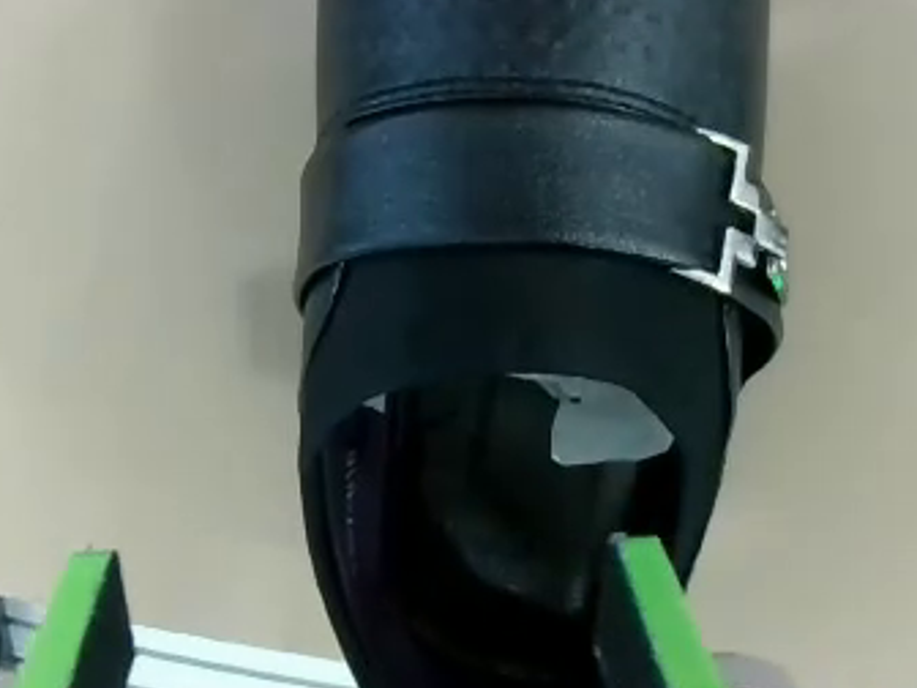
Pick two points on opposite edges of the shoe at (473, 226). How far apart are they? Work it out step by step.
Physical size ≈ 8.0 cm
Opposite edges: (301, 226), (781, 226)
Apparent size = 781 − 301 = 480 px
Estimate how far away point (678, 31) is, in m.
0.144
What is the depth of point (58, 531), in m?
0.292
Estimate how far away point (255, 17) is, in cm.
22.1
